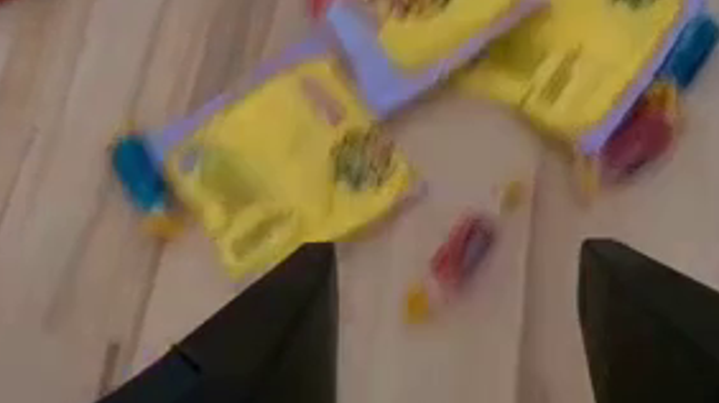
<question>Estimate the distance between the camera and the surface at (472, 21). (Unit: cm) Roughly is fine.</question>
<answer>Approximately 31 cm.</answer>
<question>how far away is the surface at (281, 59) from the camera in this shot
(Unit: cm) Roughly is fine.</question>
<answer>I'd say 33 cm.</answer>
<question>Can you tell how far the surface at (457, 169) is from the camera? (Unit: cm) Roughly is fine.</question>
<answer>About 31 cm.</answer>
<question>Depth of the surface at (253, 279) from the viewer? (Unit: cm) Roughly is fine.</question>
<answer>It's 30 cm away.</answer>
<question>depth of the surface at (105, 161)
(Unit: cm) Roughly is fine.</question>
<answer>I'd say 33 cm.</answer>
